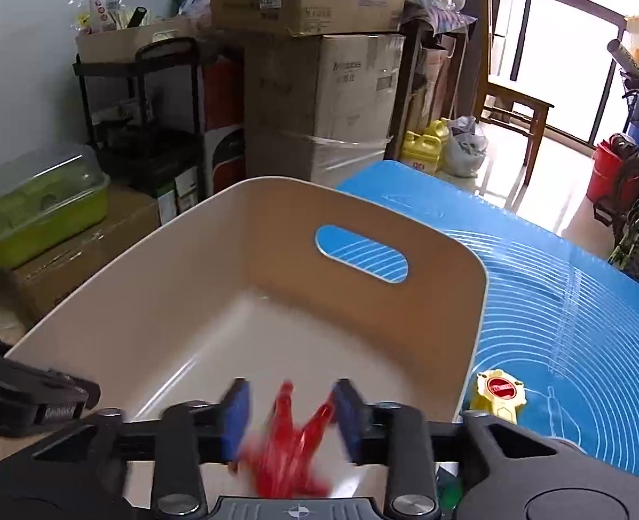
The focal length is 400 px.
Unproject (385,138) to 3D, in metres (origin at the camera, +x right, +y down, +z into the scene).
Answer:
(0.206, -0.380, 1.188)

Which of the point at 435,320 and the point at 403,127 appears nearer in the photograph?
the point at 435,320

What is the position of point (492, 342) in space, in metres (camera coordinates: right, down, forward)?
(0.168, 0.076, 0.352)

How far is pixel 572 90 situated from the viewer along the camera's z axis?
228.5 cm

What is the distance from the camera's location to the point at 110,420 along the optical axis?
0.257 ft

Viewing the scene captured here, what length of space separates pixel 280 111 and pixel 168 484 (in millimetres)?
970

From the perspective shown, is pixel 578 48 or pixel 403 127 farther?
pixel 578 48

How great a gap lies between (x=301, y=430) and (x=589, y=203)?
2.085 metres

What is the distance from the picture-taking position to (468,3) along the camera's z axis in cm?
140.4

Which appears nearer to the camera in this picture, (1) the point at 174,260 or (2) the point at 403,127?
(1) the point at 174,260

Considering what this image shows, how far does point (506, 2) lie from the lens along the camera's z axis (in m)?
1.886

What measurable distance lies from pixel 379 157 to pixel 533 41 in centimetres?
214.2

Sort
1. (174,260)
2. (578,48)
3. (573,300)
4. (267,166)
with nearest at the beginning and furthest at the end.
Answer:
1. (174,260)
2. (573,300)
3. (267,166)
4. (578,48)

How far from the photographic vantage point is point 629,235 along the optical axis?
68.1 centimetres

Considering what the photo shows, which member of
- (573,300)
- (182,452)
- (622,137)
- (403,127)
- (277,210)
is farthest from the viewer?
(622,137)

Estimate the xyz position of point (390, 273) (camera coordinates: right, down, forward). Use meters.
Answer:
(0.075, 0.013, 0.415)

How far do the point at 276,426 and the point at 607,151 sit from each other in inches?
80.75

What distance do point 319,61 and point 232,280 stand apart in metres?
0.655

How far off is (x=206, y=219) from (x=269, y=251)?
76 millimetres

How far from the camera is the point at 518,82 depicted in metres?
2.478

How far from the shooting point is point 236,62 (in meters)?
0.941

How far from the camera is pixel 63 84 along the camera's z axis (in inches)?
34.50

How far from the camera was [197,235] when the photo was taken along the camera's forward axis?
0.275 m
